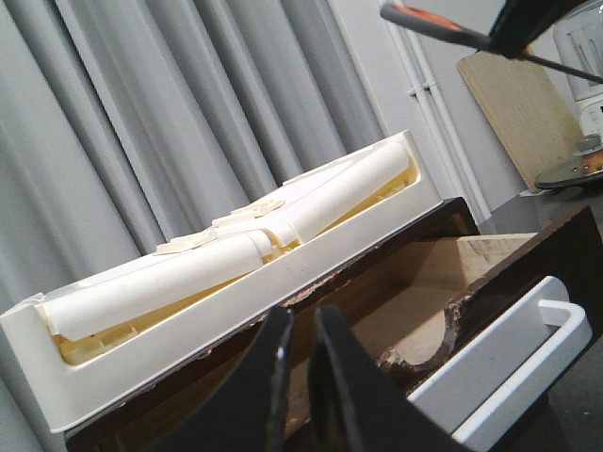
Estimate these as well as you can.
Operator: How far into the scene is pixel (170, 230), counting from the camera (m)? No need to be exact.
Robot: 0.82 metres
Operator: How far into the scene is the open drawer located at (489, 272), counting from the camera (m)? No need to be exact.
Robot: 0.27 metres
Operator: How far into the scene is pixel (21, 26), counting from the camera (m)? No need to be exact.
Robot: 0.79 metres
